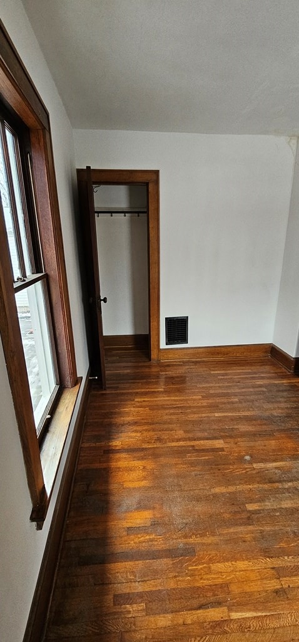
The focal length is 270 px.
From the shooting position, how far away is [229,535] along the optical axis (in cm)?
134

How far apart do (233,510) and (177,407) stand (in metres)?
0.96

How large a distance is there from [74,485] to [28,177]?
1.75m

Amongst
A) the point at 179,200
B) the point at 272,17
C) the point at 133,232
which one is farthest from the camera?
the point at 133,232

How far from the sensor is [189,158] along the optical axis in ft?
9.05

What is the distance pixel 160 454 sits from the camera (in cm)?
184

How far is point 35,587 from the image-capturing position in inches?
38.9

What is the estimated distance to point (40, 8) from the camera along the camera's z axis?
122 cm

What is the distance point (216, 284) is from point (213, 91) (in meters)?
1.74

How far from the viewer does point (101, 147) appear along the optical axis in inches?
104

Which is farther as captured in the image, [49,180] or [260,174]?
[260,174]

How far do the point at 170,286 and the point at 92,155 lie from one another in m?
1.51

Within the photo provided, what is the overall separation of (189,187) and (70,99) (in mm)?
1317

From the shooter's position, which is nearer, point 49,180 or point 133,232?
point 49,180

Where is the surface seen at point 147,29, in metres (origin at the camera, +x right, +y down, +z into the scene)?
(-0.01, -1.45, 1.35)

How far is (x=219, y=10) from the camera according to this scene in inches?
49.2

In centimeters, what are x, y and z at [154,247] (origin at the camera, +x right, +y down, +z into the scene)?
(6, -78, 292)

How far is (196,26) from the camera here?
1.34 m

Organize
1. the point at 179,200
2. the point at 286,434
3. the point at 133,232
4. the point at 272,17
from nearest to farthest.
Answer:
the point at 272,17
the point at 286,434
the point at 179,200
the point at 133,232

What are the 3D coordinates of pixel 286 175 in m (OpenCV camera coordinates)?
(1.47, -1.55, 2.91)

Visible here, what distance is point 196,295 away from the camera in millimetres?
3158

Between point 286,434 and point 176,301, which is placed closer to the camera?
point 286,434

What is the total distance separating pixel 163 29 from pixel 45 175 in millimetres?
924
